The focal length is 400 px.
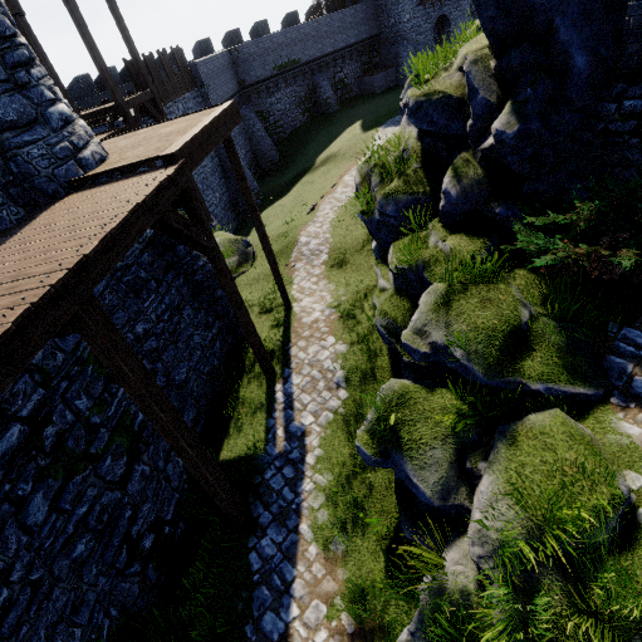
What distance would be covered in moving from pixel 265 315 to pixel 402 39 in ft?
121

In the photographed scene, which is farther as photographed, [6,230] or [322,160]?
[322,160]

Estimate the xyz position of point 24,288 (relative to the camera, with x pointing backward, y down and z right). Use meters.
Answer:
(-4.33, -0.34, -3.18)

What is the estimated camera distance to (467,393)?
21.2 feet

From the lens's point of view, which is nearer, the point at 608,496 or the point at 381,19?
the point at 608,496

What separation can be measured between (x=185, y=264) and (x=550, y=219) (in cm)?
856

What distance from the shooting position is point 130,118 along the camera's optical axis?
15.6 metres

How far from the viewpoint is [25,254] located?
5358 mm

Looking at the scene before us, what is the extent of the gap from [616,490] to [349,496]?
15.4 ft

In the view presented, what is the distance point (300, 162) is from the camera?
31.8 meters

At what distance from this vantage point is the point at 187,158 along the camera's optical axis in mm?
7974

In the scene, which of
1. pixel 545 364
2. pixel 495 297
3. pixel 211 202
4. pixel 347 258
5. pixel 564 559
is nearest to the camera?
pixel 564 559

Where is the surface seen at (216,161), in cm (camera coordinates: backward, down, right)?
(-2649, -1022, -674)

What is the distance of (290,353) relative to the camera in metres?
11.3

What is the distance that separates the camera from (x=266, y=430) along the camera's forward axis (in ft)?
31.6

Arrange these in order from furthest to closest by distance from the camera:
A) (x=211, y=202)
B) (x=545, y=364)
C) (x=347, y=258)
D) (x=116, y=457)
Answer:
(x=211, y=202)
(x=347, y=258)
(x=116, y=457)
(x=545, y=364)

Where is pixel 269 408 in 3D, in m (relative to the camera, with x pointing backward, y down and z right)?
(-10.09, 2.25, -1.31)

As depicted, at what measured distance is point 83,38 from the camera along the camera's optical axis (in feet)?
46.2

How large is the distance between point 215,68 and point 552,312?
2917cm

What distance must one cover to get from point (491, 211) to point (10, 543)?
954 centimetres

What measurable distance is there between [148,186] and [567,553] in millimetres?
7572

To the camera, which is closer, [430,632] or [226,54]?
[430,632]

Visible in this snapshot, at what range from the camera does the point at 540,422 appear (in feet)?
17.8
